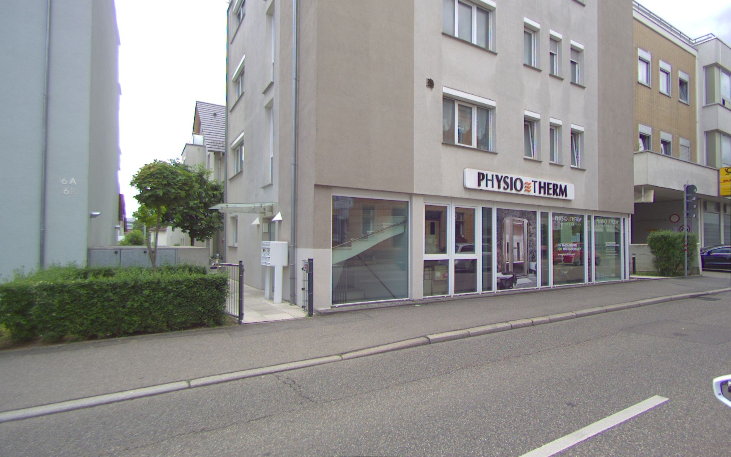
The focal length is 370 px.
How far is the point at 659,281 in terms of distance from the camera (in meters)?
13.1

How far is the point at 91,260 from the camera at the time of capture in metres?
9.54

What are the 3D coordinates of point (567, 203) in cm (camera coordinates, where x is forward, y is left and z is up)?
(1255, -667, 88)

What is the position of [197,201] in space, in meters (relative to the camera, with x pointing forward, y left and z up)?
(19.57, 8.95, 1.48)

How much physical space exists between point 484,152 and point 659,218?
21.9 m

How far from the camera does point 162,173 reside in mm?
7273

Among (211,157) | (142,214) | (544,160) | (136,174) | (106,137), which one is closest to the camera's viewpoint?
(136,174)

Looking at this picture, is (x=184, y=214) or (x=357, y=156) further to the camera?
(x=184, y=214)

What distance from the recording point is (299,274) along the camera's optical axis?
831cm

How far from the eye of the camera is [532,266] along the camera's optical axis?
1184 cm

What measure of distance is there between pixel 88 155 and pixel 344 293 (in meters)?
7.70

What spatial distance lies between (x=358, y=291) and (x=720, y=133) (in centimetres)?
2741

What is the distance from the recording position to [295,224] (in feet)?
28.5

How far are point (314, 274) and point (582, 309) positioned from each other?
19.8 feet

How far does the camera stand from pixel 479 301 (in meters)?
8.77

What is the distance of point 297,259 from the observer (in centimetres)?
849

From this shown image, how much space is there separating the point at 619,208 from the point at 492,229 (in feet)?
22.9

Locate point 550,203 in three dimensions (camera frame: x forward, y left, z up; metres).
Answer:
(12.27, -5.97, 0.87)

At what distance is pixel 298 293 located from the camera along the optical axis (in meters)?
8.46

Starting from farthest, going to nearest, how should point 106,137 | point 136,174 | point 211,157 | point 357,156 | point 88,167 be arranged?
point 211,157
point 106,137
point 88,167
point 357,156
point 136,174

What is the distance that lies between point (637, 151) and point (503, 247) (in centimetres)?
1242

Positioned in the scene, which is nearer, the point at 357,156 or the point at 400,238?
the point at 357,156

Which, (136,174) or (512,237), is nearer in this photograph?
(136,174)
